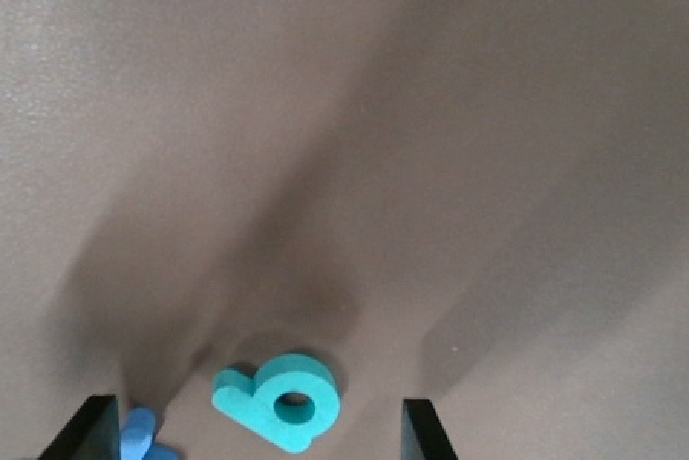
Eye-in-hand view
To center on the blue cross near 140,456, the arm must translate left.
